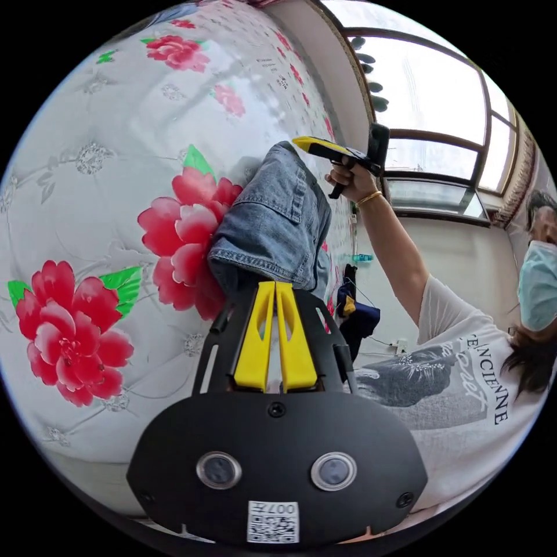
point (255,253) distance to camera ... 17.9 cm
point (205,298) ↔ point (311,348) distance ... 16.6 cm
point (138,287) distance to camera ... 12.4 cm
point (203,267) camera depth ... 19.1 cm
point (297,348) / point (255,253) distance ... 12.8 cm
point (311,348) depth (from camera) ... 7.4 cm
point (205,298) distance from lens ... 19.6 cm
